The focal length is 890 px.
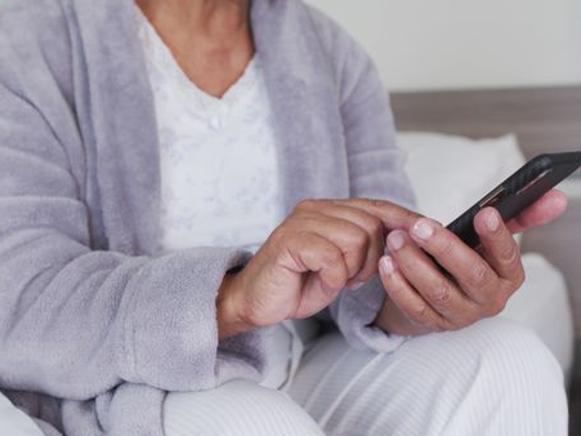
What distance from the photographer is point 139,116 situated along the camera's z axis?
98cm

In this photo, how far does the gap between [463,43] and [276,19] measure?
0.78 metres

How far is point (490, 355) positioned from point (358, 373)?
0.54 ft

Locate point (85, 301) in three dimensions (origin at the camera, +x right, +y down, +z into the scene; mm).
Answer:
(-187, 76, 801)

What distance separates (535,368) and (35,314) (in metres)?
0.47

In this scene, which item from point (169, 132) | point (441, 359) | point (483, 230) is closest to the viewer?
point (483, 230)

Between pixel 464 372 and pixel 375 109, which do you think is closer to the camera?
pixel 464 372

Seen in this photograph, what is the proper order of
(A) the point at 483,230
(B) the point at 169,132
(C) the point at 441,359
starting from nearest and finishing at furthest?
1. (A) the point at 483,230
2. (C) the point at 441,359
3. (B) the point at 169,132

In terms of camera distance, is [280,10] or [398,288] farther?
[280,10]

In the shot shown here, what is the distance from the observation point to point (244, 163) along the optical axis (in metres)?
1.08

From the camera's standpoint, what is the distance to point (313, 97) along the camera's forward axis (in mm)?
1099

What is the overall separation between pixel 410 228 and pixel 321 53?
1.49 ft

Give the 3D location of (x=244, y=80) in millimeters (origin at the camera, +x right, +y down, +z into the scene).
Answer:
(-58, -172, 1111)

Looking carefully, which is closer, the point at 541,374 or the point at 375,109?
the point at 541,374

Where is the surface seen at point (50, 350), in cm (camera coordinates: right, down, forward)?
(-22, 12, 79)

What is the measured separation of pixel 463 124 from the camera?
183cm

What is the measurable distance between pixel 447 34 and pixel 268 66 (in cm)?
80

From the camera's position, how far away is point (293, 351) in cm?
105

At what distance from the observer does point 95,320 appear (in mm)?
786

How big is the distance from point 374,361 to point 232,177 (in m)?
0.28

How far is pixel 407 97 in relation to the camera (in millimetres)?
1839

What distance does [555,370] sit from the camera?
0.87 meters

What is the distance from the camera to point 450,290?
0.80 metres
